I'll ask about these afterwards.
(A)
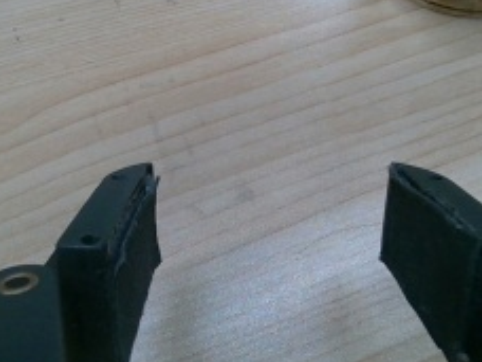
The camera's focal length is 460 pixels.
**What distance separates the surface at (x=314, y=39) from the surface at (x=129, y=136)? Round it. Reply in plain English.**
The estimated distance from the surface at (x=129, y=136) to the surface at (x=314, y=39) is 8cm.

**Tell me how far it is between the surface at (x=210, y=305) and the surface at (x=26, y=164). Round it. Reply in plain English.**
The distance separating the surface at (x=210, y=305) and the surface at (x=26, y=164) is roughly 8cm.

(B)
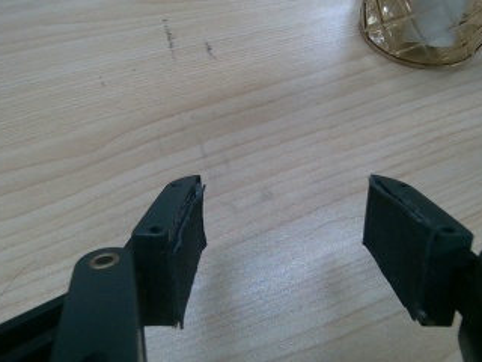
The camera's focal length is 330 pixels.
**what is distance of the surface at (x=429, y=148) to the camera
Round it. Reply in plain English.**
The range from the camera to the surface at (x=429, y=148) is 15cm.

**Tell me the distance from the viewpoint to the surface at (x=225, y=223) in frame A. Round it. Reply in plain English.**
From the lens, the surface at (x=225, y=223) in frame A is about 14cm away.

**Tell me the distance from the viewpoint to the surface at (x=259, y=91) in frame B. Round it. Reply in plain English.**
From where the picture was taken, the surface at (x=259, y=91) in frame B is about 18cm away.

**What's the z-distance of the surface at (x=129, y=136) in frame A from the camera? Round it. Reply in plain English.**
The camera's distance to the surface at (x=129, y=136) in frame A comes out to 16cm.

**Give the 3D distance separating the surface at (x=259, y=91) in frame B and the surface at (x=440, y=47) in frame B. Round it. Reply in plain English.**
The estimated distance from the surface at (x=440, y=47) in frame B to the surface at (x=259, y=91) in frame B is 10cm.

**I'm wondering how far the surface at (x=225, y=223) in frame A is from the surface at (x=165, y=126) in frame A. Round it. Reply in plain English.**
As the crow flies, the surface at (x=165, y=126) in frame A to the surface at (x=225, y=223) in frame A is 4cm.

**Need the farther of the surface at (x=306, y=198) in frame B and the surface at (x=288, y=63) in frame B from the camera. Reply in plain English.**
Of the surface at (x=306, y=198) in frame B and the surface at (x=288, y=63) in frame B, the one with the larger depth is the surface at (x=288, y=63) in frame B.

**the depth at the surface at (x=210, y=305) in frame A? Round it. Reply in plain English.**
The distance from the camera to the surface at (x=210, y=305) in frame A is 13cm.

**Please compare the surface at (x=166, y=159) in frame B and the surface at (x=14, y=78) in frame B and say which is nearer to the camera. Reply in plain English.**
Of the surface at (x=166, y=159) in frame B and the surface at (x=14, y=78) in frame B, the lower depth value goes to the surface at (x=166, y=159) in frame B.

